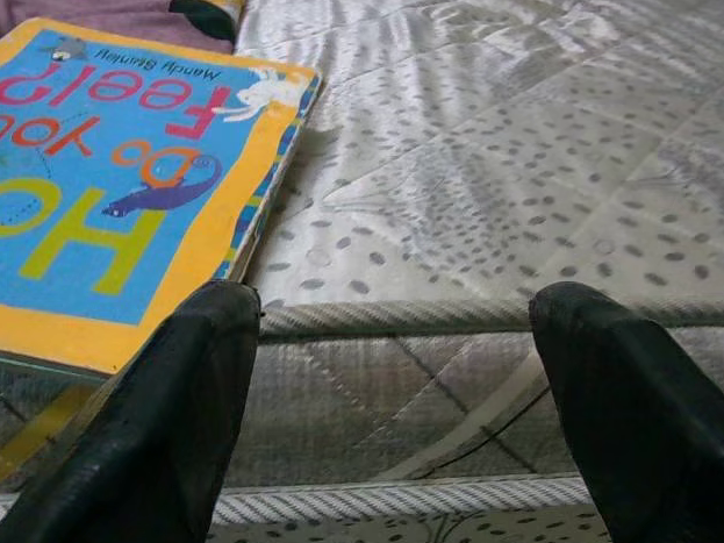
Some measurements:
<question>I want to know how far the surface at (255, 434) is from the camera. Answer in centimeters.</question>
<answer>It's about 16.2 centimeters away.</answer>
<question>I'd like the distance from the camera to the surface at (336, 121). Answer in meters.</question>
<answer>Around 0.279 meters.</answer>
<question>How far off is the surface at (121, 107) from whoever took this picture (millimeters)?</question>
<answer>Approximately 217 millimeters.</answer>
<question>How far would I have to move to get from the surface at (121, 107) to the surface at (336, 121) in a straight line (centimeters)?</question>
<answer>approx 11.4 centimeters</answer>
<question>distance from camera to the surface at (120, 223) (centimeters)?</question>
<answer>16.8 centimeters, roughly.</answer>
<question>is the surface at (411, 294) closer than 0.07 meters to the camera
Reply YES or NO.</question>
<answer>NO</answer>
